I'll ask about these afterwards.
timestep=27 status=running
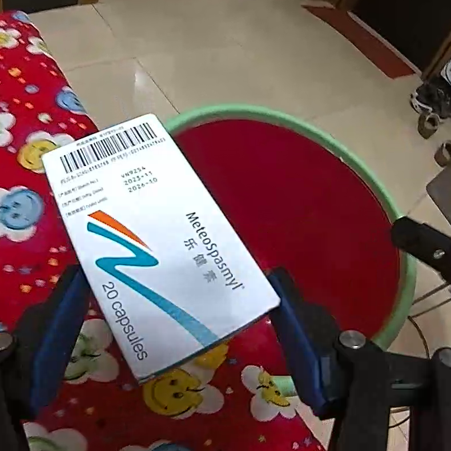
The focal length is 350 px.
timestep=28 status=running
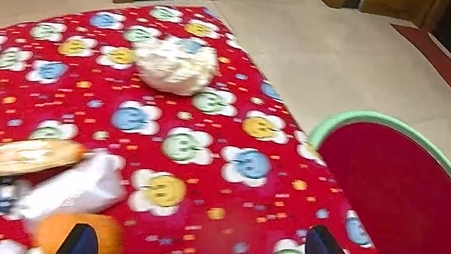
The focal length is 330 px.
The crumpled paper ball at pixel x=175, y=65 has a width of 4.9 cm.
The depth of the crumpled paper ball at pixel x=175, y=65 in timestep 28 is 25.9 cm.
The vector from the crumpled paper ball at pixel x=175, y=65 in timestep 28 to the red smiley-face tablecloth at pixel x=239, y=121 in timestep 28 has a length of 7.5 cm.
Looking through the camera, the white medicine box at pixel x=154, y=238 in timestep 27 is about 11.0 cm away.
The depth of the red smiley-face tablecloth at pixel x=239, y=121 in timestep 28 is 28.5 cm.
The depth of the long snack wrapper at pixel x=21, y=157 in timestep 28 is 18.5 cm.
